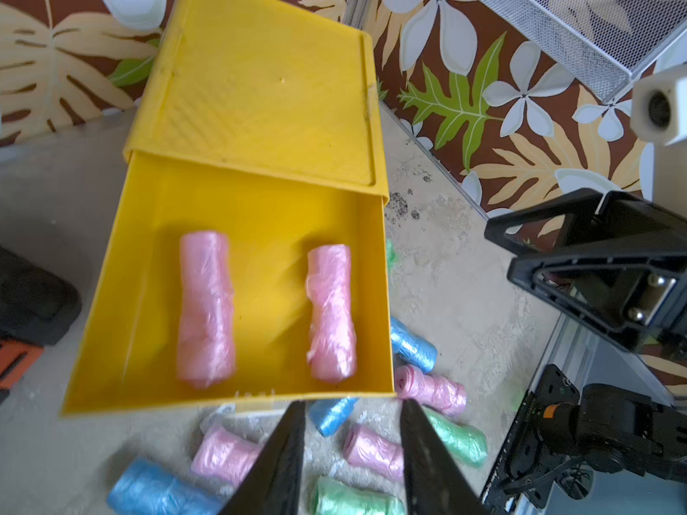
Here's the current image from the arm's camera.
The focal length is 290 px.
1. From the wrist camera's point of view, how high or low is the green roll near (x=338, y=499) relative to the gripper's aim?
down 27 cm
2. left or right to line up w/ the blue roll near (x=415, y=349)?
right
3. Report the distance the blue roll near (x=415, y=349) lies ahead of the fingertips along the gripper's heading.
24 cm
4. Are my fingertips within 5.8 cm of the pink roll near (x=206, y=355)?
no
5. How far in the gripper's pointing direction does the green roll near (x=338, y=499) lie beyond the fingertips?
10 cm
6. How far sideways must you move the gripper to be aligned with the green roll near (x=338, y=499)?
left 2 cm
